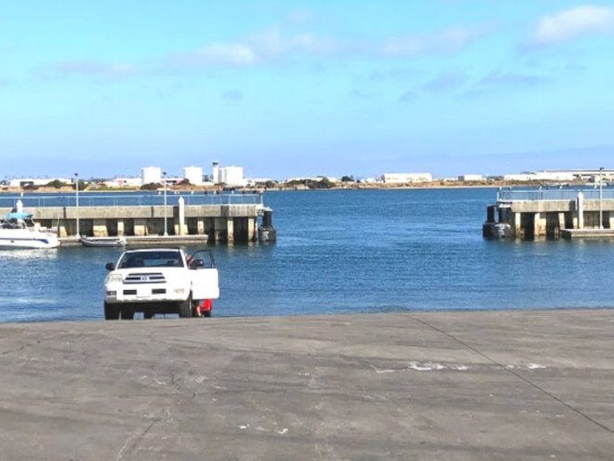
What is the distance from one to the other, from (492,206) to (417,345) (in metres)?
61.3

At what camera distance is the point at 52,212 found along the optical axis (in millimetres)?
67829

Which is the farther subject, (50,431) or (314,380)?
(314,380)

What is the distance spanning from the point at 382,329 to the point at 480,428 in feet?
23.2

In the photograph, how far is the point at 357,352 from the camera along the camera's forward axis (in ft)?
43.9

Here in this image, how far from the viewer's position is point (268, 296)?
118 feet

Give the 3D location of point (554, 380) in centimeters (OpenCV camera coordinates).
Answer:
(282, 171, 1113)

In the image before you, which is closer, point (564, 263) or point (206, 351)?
point (206, 351)

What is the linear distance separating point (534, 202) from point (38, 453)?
6302 centimetres

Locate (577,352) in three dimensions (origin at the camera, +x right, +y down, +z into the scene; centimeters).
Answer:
(363, 165, 1312)

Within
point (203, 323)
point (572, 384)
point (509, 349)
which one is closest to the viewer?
point (572, 384)

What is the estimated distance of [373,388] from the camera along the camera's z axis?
35.1ft

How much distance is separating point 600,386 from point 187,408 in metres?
4.51

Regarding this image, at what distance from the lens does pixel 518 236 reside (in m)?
67.8

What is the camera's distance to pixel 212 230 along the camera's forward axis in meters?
66.8

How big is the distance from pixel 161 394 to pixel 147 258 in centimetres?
1108

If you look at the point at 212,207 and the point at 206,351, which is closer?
the point at 206,351

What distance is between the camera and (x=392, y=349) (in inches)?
536

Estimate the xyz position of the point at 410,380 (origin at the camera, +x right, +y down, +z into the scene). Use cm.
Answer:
(119, 171, 1121)

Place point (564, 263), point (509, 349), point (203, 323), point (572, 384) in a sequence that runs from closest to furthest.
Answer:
1. point (572, 384)
2. point (509, 349)
3. point (203, 323)
4. point (564, 263)

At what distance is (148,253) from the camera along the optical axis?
69.8ft

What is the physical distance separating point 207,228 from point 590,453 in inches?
2352

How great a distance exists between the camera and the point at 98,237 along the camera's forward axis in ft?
213
